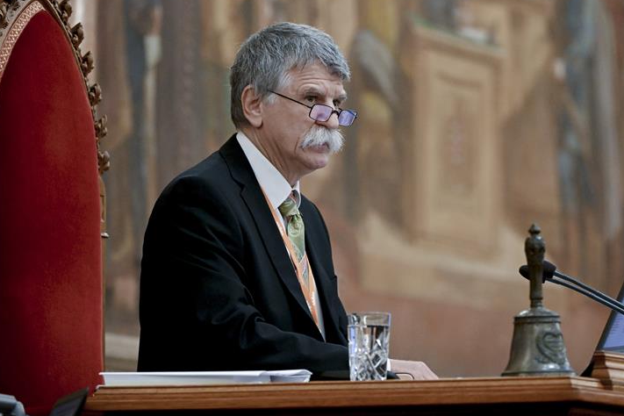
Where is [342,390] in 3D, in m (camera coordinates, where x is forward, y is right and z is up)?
(6.55, 0.06, -0.35)

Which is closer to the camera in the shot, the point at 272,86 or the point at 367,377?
the point at 367,377

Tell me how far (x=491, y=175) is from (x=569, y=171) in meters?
1.31

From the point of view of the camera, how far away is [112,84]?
15147 mm

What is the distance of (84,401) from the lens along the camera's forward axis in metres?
6.53

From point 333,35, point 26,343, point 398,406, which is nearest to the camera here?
point 398,406

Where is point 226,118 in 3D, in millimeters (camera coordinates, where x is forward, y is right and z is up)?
(16326, -405, 424)

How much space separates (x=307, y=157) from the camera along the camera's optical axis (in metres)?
8.80

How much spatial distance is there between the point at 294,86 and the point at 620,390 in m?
2.59

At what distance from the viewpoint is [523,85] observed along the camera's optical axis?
20833 mm

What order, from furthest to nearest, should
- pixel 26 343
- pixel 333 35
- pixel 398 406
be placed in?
pixel 333 35, pixel 26 343, pixel 398 406

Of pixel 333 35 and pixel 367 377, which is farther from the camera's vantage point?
pixel 333 35

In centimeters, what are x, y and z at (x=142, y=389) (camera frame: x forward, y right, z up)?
(679, -34, -36)

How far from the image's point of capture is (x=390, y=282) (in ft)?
60.6

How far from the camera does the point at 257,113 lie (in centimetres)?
890

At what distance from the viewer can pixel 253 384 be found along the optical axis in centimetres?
672

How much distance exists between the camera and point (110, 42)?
15.1 meters

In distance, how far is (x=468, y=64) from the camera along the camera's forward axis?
20.1 meters

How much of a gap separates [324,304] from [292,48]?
0.67 m

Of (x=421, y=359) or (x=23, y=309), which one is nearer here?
(x=23, y=309)

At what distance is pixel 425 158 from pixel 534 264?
41.5 ft

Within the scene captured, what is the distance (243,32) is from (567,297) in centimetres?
504

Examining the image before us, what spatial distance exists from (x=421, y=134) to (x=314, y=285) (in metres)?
10.3
